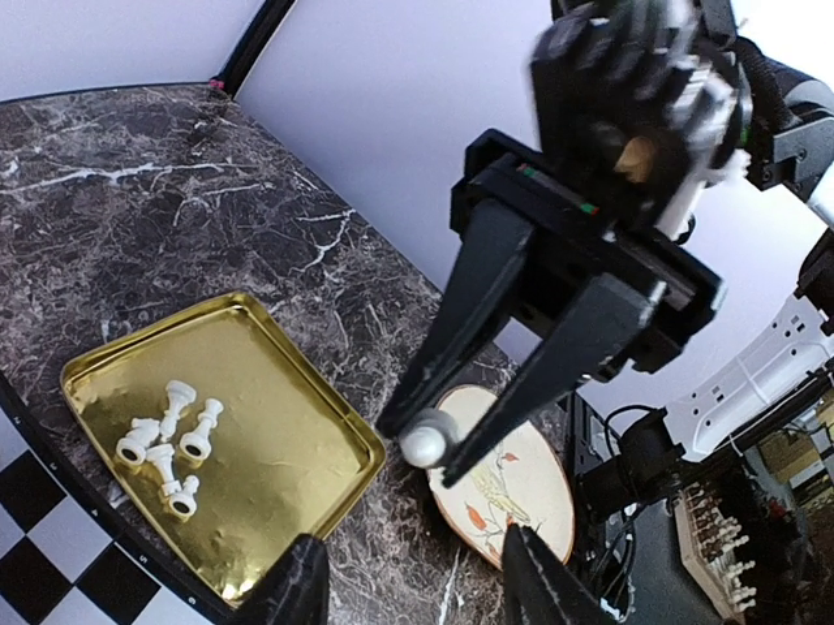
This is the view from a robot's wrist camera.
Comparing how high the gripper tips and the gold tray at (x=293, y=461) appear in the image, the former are lower.
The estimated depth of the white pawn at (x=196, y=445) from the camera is 23.7 cm.
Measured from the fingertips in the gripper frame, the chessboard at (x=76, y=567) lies 15.6 cm left, 8.0 cm down and 2.1 cm forward.
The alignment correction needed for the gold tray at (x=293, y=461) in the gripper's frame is 7.9 cm left and 12.0 cm down.
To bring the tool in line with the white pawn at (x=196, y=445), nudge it left.
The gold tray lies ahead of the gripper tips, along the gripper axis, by 15.7 cm.
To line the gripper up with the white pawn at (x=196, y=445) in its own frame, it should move 12.7 cm left and 8.1 cm down.
